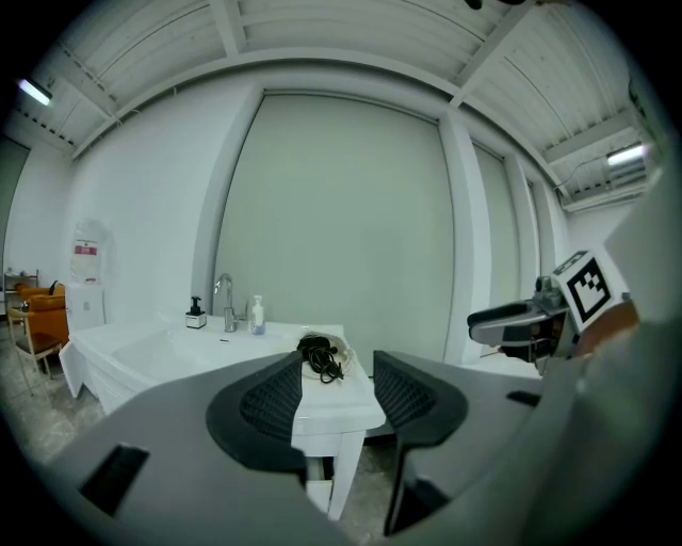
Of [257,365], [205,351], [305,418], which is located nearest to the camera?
[257,365]

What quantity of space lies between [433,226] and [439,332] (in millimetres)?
761

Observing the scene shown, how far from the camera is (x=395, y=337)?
3.148 feet

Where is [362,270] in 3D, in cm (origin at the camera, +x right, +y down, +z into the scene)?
(12.6, -1.4, 93.9)

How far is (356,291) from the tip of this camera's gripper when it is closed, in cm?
82.5

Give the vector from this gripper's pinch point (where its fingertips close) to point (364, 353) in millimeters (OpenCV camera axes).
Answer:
(137, 446, 815)

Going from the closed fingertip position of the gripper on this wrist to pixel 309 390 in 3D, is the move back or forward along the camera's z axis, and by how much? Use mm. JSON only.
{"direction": "forward", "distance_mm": 245}

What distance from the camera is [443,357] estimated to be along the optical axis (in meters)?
1.021

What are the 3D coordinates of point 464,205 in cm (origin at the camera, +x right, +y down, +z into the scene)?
(89.9, -49.6, 96.1)

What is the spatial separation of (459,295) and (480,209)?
65.7 cm

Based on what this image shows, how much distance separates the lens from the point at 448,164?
3.526 ft

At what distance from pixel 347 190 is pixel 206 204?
0.838m

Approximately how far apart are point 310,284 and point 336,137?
105.4 centimetres

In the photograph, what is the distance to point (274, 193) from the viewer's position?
886 mm

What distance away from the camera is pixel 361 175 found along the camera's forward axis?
3.165ft

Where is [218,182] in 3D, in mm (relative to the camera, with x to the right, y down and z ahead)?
(-740, -544, 758)

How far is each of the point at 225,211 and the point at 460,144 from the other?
1855mm

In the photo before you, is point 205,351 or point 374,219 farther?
point 374,219

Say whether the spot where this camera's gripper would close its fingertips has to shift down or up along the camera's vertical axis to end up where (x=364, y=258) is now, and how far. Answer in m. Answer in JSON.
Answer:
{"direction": "up", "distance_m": 0.137}

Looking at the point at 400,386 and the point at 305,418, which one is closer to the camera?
the point at 400,386

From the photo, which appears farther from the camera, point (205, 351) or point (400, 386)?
point (205, 351)

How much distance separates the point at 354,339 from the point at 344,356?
45.9 cm

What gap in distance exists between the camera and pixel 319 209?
0.917 meters

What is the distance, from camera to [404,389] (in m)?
0.065

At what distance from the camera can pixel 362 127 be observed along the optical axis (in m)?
0.989

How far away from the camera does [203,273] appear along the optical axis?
737 mm

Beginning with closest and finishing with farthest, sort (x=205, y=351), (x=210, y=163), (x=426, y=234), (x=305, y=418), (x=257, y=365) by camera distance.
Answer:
(x=257, y=365), (x=305, y=418), (x=205, y=351), (x=210, y=163), (x=426, y=234)
